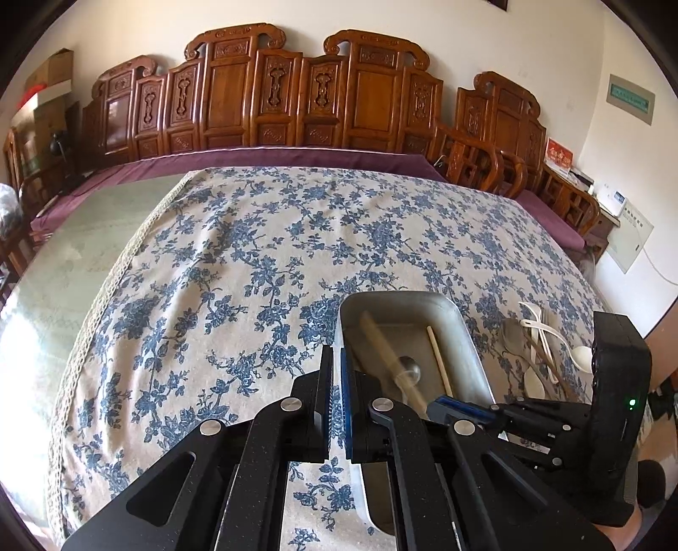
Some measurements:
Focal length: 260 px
Input: For this image, determine the depth of the spot at pixel column 251, row 95. I need it in mm. Roughly is fine. Digits only.
Output: 923
Input: For this image, determine the depth of the spot at pixel column 548, row 367. I need it in mm. Roughly is fine. Digits only.
Output: 256
Input: For this image, determine the depth of the spot at pixel column 499, row 474. I need it in mm. Roughly is fine. Digits only.
Output: 47
Input: For this image, determine the depth of the spot at pixel column 283, row 389. I need it in mm. Roughly is fine. Digits only.
Output: 221
